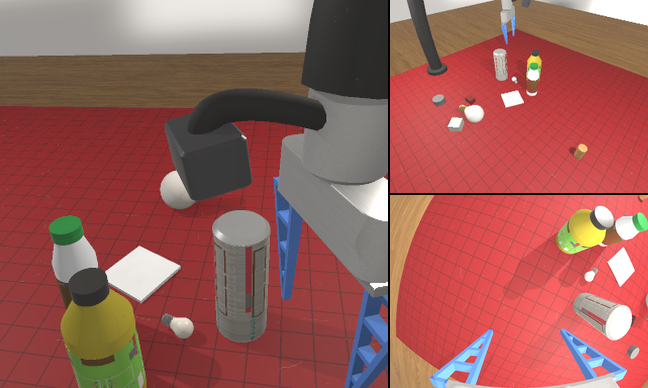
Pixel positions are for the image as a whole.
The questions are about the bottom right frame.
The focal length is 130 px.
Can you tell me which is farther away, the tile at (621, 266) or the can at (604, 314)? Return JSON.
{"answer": "tile"}
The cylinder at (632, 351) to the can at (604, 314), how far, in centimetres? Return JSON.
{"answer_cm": 30.0}
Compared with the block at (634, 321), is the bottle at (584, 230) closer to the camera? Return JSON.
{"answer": true}
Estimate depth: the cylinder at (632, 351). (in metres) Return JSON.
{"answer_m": 0.263}
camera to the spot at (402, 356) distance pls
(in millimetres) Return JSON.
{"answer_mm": 1300}
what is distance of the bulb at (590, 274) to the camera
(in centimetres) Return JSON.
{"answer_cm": 24.2}
